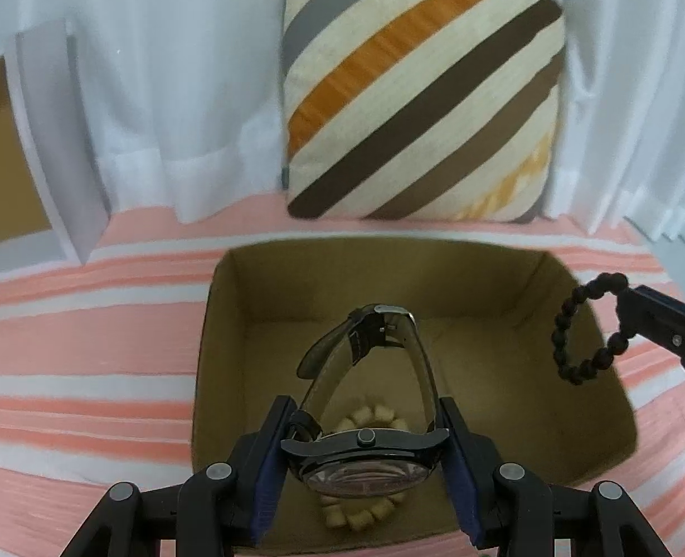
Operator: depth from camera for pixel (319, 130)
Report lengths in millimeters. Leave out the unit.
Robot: 363
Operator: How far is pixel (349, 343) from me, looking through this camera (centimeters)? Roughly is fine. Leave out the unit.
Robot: 13
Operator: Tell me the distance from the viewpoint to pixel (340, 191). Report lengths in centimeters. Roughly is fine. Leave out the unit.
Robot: 41
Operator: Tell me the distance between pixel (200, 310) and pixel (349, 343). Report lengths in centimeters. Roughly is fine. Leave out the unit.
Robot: 24
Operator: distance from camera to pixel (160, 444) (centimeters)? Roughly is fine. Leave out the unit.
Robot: 22
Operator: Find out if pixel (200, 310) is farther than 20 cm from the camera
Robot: Yes
